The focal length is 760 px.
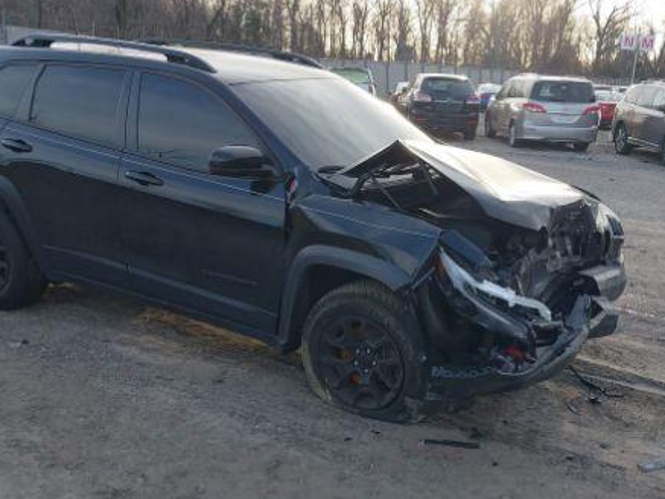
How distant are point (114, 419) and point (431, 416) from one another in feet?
5.56

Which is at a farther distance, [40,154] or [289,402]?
[40,154]

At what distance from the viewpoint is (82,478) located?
3.52 meters

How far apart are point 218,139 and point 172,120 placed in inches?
15.3

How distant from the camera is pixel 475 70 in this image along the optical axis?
64.4 meters

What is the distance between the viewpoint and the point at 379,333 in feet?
13.0

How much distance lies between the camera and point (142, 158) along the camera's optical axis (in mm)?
4677

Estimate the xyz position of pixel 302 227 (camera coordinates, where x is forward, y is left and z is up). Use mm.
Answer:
(4110, 162, 118)

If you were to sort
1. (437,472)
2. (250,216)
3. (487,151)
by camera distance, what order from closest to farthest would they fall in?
(437,472)
(250,216)
(487,151)

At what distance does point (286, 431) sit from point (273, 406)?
29 cm

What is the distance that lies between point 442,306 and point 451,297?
0.12m

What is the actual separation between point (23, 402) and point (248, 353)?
4.49ft

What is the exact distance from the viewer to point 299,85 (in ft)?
16.3

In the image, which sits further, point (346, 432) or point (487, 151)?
point (487, 151)

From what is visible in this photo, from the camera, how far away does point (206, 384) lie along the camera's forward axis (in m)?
4.51

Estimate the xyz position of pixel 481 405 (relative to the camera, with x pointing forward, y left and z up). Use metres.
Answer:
(4.33, -0.86, -0.90)

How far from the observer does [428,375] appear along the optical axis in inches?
151

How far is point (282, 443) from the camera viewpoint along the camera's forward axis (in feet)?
12.6

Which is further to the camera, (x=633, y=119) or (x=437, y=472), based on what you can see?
(x=633, y=119)

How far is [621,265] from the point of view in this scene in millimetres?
4834

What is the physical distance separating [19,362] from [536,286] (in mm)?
3162

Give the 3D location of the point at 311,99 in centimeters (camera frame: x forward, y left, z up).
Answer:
(485, 13, 95)

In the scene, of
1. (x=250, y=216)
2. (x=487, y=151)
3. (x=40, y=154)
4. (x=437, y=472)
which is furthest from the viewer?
(x=487, y=151)
